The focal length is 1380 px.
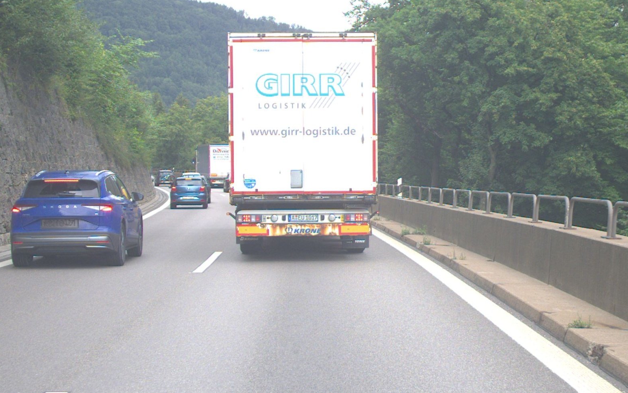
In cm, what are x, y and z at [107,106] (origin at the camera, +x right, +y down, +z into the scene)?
(-747, -324, 4987)

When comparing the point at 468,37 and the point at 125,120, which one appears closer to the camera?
the point at 468,37

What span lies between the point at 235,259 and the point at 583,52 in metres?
31.4

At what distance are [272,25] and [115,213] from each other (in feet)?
13.4

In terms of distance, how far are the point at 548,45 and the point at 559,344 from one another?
41440 mm

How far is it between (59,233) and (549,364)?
1197 cm

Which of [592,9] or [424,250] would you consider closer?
[424,250]

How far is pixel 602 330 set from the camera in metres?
12.2

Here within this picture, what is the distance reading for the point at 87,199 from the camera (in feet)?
70.2

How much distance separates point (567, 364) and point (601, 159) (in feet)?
147

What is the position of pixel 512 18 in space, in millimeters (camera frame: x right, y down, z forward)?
(7862, -6986, 54349)

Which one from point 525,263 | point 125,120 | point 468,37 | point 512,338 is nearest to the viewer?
point 512,338

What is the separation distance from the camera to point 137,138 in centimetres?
6253

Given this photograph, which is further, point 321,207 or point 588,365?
point 321,207

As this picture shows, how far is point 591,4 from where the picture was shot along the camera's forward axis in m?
57.8

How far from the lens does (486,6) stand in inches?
2160

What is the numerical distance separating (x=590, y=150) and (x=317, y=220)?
32.5 m

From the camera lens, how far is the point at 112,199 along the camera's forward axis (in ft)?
70.7

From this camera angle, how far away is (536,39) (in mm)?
52992

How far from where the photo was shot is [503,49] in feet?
176

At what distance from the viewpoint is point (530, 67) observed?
52.5m

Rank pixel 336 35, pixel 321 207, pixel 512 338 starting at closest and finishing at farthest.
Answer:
pixel 512 338 < pixel 336 35 < pixel 321 207

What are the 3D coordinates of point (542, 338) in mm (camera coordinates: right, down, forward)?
(2100, 1298, 12598)
